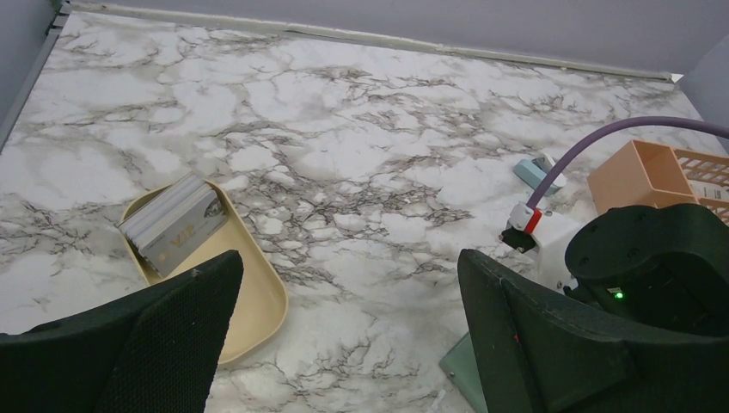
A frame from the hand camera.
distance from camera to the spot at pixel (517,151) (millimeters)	569
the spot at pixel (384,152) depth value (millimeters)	514
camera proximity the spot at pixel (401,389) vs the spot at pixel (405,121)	spot at pixel (401,389)
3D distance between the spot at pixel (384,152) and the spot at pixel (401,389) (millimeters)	296
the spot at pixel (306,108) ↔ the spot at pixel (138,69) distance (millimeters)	230
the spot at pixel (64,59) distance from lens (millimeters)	484
